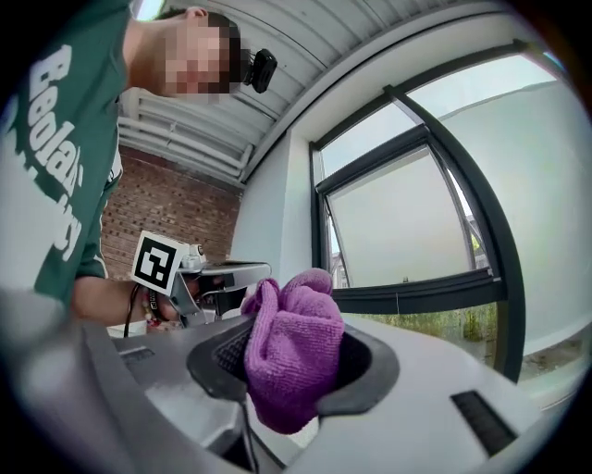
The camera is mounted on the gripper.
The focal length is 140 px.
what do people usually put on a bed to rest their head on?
a pillow
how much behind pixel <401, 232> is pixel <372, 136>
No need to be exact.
16 cm.
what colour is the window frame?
dark grey or black
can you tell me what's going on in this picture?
a fisheye view shows a gripper holding a purple cloth, with a person in a green and white shirt beside it and a big window behind.
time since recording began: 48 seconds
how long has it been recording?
48 seconds
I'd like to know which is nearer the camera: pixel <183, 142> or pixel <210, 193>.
I'd say pixel <183, 142>.
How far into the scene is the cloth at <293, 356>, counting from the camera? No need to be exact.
Depth: 7 cm.
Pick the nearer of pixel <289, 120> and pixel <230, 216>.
Closer: pixel <289, 120>
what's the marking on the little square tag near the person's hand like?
it's a blocky black and white pattern, like a fiducial marker.
